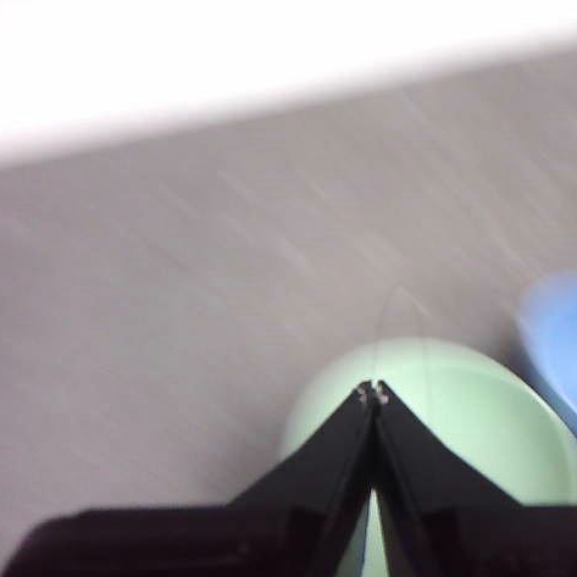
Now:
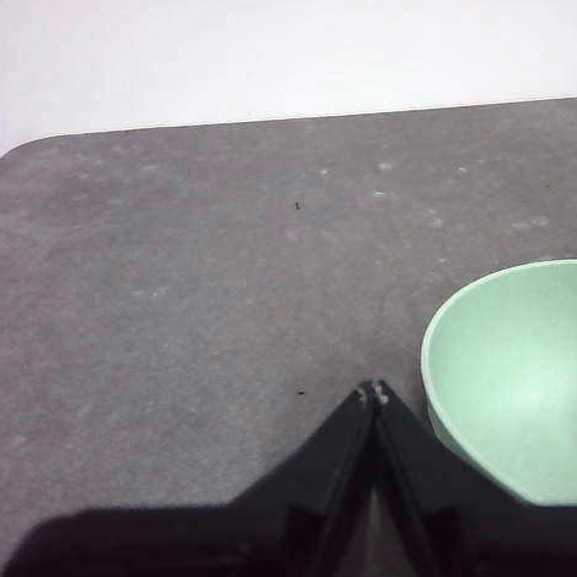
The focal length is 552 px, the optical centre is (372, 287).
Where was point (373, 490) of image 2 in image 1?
on the gripper
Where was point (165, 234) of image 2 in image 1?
[51, 316]
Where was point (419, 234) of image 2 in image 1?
[293, 284]
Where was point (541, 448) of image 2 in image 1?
hidden
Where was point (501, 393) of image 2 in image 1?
hidden
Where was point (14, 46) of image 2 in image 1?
out of view
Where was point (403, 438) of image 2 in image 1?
on the gripper
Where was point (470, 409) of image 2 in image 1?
hidden
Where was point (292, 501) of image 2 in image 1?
on the gripper
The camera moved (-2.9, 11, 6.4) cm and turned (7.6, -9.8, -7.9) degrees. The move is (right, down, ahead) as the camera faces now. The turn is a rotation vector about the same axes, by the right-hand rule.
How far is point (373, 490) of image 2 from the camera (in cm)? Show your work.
Match in image 1: it moves with the camera, so can't triangulate
Depth by eye ≈ 12.2 cm
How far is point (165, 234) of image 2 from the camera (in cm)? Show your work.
Match in image 1: (51, 316)
Lens distortion: small
With the camera's turn undone = (51, 316) rotated by (-7.6, 9.8, 7.9) degrees = (159, 350)
Disparity in y = 350 − 234 = 116 px
Pixels from centre = 350 − 287 = 63 px
Depth = (focal length × move down − pixels from centre × move ahead) ÷ disparity = (552 × 11 − 63 × 6.4) ÷ 116 = (6072 − 403.2) ÷ 116 = 5668.8 ÷ 116 = 48.9 cm
